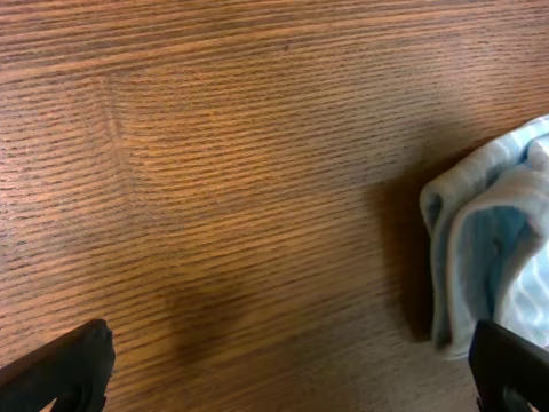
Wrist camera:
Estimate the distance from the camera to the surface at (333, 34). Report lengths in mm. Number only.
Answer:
131
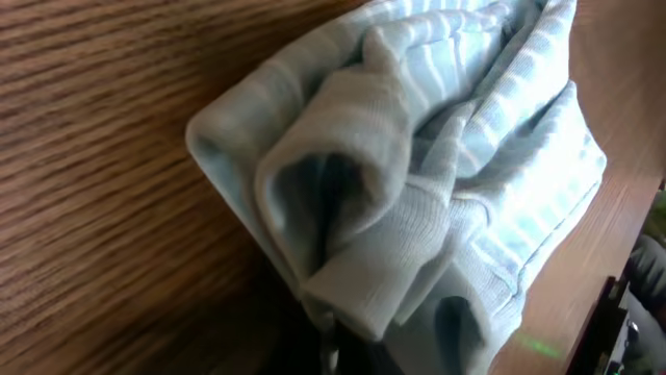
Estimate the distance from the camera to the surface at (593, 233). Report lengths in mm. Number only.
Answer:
337
